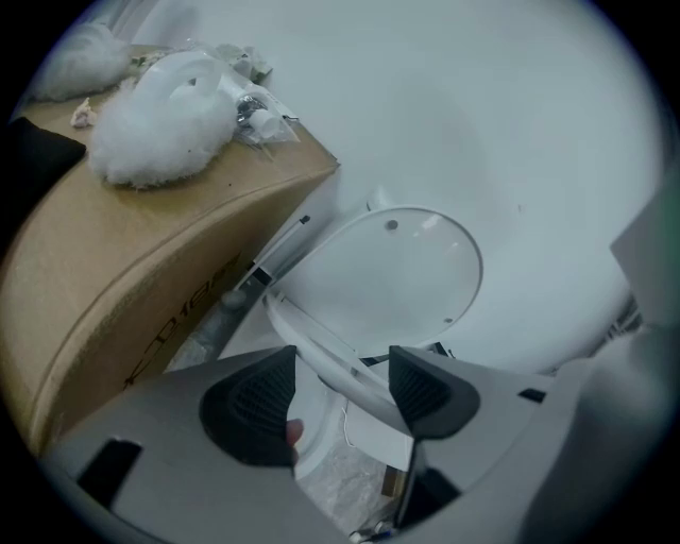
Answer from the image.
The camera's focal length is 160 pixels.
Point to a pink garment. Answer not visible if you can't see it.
not visible
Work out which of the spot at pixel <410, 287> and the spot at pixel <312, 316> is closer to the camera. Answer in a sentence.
The spot at pixel <410, 287> is closer to the camera.
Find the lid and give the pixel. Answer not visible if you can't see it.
<387, 270>
